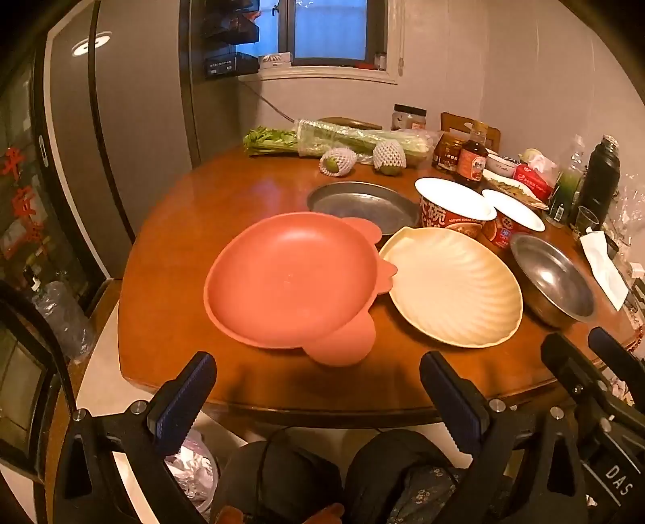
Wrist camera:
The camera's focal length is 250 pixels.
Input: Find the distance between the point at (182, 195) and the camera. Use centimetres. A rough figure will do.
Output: 36 cm
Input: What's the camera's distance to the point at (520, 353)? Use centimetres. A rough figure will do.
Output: 16 cm
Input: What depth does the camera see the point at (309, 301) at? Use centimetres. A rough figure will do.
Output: 20 cm
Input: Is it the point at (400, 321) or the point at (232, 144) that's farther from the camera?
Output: The point at (232, 144)
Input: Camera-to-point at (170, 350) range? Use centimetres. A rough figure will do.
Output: 16 cm
